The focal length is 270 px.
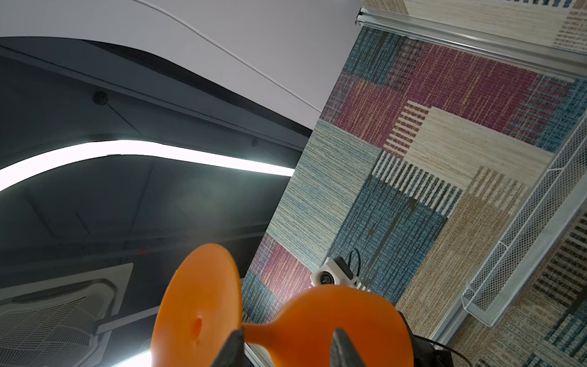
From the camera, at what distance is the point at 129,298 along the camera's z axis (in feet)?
7.368

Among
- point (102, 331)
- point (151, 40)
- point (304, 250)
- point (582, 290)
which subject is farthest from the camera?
point (102, 331)

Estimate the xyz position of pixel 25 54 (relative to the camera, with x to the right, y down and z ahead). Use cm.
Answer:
(-142.6, -64.0, 142.2)

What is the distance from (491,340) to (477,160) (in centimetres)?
37.6

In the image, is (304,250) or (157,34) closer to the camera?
(304,250)

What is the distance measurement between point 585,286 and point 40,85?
256.4cm

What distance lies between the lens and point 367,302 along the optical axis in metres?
0.210

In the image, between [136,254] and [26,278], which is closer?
[26,278]

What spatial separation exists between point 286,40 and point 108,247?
1.980m

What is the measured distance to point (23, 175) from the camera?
4.152 ft

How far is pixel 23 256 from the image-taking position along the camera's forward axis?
1619 mm

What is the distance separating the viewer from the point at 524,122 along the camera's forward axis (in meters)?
0.609

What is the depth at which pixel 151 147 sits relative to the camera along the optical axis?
5.464 ft

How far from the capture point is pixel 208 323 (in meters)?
0.158

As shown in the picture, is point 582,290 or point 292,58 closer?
point 582,290

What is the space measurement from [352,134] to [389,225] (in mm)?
258

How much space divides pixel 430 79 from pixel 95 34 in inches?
55.73

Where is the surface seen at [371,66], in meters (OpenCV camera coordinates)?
(0.219, -0.309, 0.782)

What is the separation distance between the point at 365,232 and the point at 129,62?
73.81 inches

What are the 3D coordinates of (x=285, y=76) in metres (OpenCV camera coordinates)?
(-0.074, -0.838, 2.294)

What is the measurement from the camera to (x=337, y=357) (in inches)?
3.15

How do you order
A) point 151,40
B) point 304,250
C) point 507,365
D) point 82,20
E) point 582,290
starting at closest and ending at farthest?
point 582,290, point 507,365, point 304,250, point 82,20, point 151,40

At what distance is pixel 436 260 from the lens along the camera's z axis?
2.218 feet
